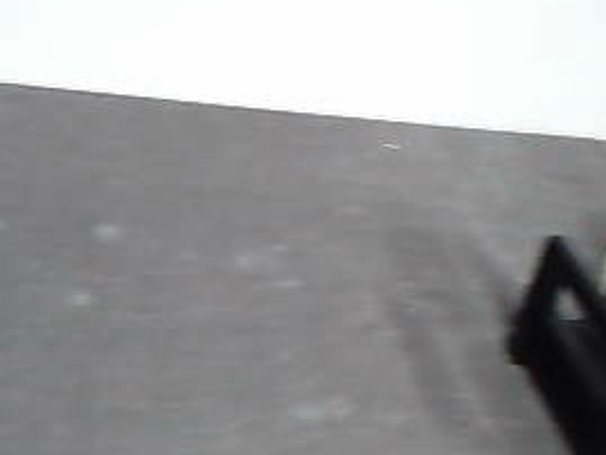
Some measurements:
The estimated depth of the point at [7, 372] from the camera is 0.481 meters.
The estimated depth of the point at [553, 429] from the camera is 0.521 meters.
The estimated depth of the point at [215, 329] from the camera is 0.541 meters.
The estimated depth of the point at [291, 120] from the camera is 0.790 meters.
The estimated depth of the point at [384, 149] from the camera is 0.776 meters.
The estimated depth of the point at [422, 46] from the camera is 0.801 meters.
